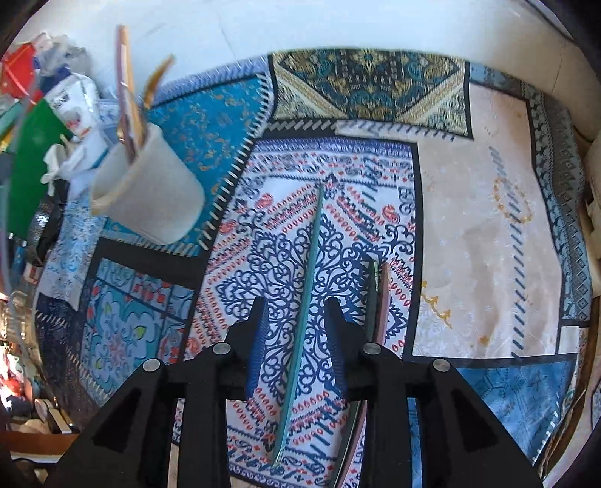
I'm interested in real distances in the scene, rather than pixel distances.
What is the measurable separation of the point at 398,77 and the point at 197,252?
0.287 metres

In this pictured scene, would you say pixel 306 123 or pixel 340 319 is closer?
pixel 340 319

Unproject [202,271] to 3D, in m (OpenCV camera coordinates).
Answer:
(-0.086, 0.024, 0.192)

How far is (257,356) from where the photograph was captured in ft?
0.272

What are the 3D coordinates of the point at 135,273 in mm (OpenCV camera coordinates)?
(-183, 32, 210)

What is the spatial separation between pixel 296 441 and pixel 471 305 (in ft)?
0.532

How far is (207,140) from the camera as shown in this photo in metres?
0.269

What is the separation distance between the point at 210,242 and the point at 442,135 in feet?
0.864

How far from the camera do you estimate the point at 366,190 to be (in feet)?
0.623

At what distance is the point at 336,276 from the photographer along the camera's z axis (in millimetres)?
168

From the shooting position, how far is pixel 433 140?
197 mm

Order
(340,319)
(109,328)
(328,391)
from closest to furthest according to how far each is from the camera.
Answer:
(340,319), (328,391), (109,328)

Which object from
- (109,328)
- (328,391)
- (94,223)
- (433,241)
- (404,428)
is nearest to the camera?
(404,428)

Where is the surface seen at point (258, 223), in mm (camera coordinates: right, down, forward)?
(-37, -18, 199)

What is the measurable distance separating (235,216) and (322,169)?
9.0 centimetres

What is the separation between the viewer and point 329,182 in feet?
0.657

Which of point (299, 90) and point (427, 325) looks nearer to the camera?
point (427, 325)

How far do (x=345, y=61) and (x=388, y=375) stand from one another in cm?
29.1

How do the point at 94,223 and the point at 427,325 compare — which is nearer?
the point at 427,325

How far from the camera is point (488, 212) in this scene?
0.157 meters

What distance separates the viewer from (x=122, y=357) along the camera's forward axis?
0.173 metres

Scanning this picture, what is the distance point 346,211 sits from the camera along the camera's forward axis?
187mm

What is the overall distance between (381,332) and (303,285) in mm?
66
